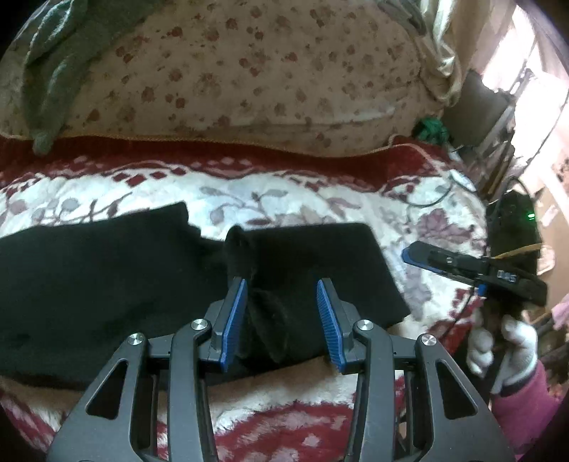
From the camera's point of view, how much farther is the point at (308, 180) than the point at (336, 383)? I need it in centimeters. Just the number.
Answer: 21.1
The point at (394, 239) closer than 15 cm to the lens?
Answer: No.
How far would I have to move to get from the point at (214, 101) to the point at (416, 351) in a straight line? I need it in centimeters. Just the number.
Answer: 43.5
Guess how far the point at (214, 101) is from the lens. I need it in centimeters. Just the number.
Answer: 33.8
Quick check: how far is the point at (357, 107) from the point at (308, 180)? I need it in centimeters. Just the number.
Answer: 28.7
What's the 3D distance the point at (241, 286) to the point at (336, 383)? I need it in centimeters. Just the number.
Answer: 14.6
